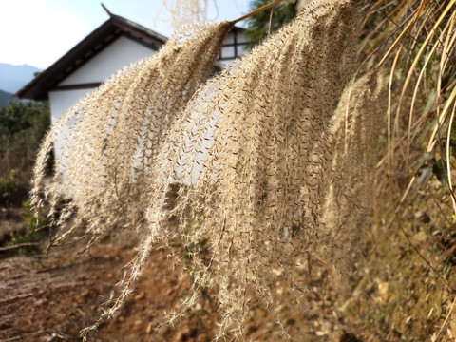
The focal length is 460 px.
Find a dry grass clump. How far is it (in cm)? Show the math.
Location: (123, 134)
Edges: (52, 242), (206, 24)
Apparent size = √((206 - 52)² + (242 - 24)²) = 267 px
Actual size ≈ 30.0 cm
Distance = focal length × actual size / apparent size = 460 × 30.0 / 267 = 51.7 cm
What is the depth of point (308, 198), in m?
0.486
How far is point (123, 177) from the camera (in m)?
0.518
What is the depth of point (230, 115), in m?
0.469
